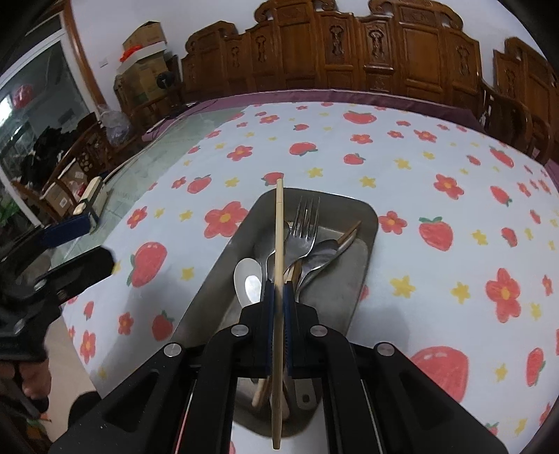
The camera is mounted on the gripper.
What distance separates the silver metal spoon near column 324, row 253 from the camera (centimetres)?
19.5 centimeters
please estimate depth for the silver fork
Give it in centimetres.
20.1 centimeters
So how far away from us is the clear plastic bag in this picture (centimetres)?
120.5 centimeters
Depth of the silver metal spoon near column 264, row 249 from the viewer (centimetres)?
21.4 centimeters
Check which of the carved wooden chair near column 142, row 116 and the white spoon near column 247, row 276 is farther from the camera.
the carved wooden chair
